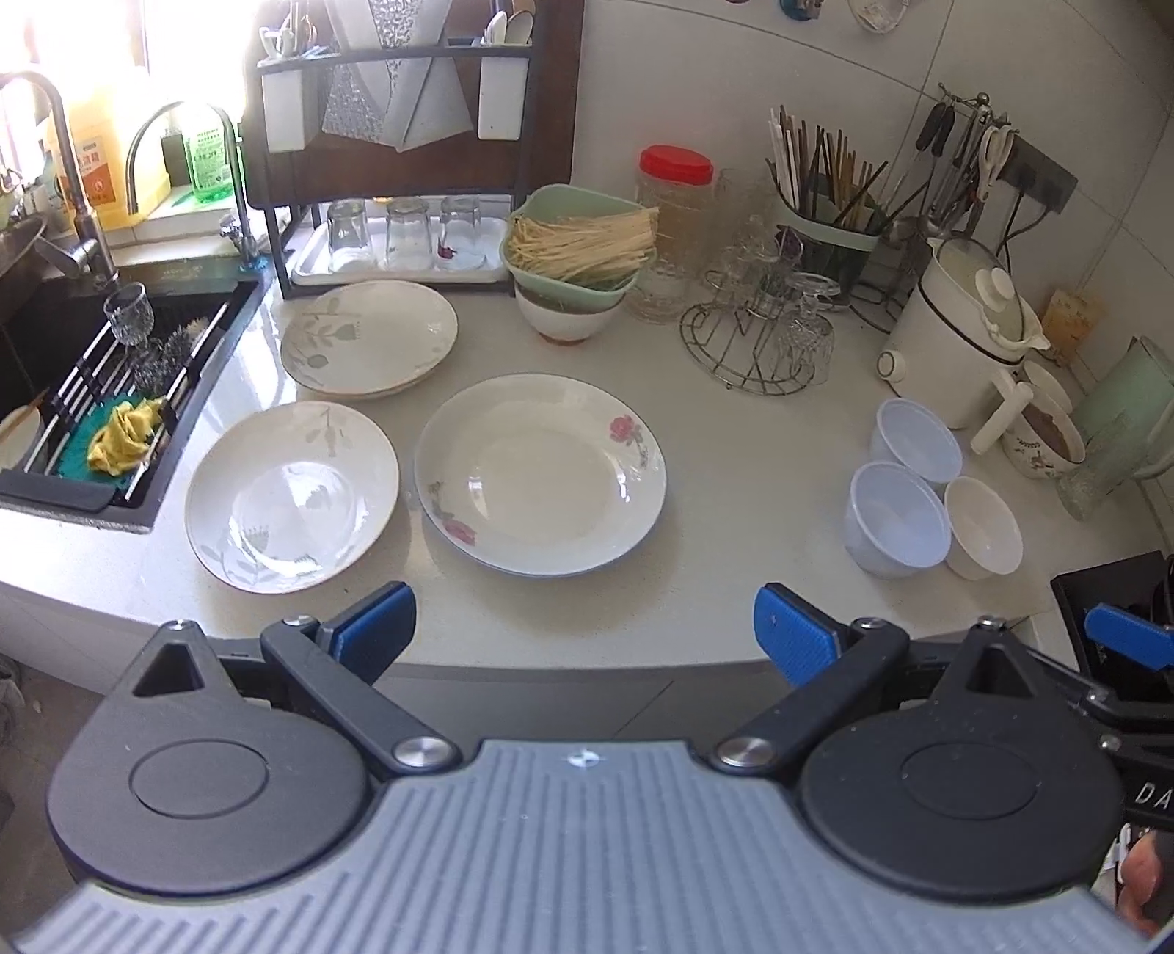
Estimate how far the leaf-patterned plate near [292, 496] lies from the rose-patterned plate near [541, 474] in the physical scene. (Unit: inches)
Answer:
about 9 inches
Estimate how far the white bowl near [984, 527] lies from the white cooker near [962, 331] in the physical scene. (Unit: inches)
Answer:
about 9 inches
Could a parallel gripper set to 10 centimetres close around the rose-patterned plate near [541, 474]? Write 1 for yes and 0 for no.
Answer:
0
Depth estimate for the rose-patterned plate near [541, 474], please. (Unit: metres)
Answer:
about 0.47 metres
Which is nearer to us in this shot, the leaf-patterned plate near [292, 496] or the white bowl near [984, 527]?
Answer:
the leaf-patterned plate
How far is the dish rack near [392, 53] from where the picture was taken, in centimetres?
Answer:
about 39 centimetres
